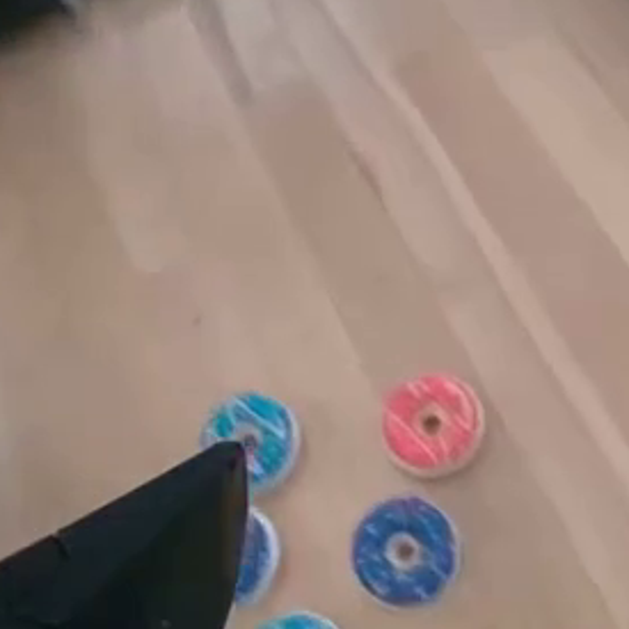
(1) For a 2.9 inches opening, is the blue sprinkled donut at (408, 545) narrow enough? Return a boolean.
Solution: True
(2) I'd like the distance from the camera to the blue sprinkled donut at (408, 545). Answer in inches. Round it.
Solution: About 13 inches
